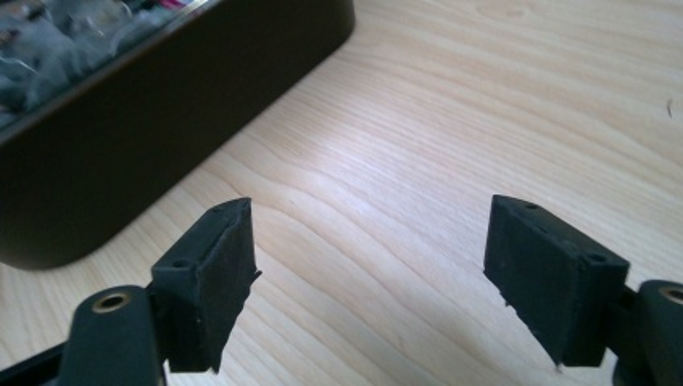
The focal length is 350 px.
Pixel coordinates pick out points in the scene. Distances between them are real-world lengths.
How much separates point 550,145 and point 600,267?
112 mm

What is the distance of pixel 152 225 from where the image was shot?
0.170 meters

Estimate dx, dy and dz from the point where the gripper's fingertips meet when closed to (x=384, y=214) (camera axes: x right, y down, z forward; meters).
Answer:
(0.010, 0.003, 0.039)

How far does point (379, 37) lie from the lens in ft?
0.728

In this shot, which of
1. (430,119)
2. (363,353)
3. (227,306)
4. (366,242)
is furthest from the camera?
(430,119)

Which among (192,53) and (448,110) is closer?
(192,53)

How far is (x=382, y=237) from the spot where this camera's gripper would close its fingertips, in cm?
3.7

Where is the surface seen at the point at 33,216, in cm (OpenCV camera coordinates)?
(-12.3, 0.9, 13.8)

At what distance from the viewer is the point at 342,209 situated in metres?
0.156

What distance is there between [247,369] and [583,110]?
0.186 m

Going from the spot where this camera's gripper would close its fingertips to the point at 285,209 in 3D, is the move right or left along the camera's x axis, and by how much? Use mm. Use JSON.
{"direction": "left", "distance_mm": 34}

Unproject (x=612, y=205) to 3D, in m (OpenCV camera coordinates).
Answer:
(0.108, 0.005, 0.137)

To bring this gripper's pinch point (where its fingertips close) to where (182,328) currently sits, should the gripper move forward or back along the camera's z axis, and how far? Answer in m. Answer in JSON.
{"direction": "back", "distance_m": 0.047}

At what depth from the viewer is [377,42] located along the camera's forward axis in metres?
0.219

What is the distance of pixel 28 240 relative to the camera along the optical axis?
14.4cm

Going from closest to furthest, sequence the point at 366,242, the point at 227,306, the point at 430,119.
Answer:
the point at 227,306
the point at 366,242
the point at 430,119

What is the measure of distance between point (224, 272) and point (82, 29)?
172 mm

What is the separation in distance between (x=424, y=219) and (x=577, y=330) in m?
0.083

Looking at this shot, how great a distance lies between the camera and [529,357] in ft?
0.372

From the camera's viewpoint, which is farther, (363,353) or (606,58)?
(606,58)

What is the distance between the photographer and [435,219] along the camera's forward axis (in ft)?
0.481

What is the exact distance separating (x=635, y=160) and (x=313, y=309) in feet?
0.484

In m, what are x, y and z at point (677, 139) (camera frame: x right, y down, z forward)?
(0.144, -0.023, 0.149)

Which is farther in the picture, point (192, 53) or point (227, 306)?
point (192, 53)

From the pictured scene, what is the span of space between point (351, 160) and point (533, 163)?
82mm

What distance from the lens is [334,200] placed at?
0.524ft

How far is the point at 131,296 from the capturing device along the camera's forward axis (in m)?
0.062
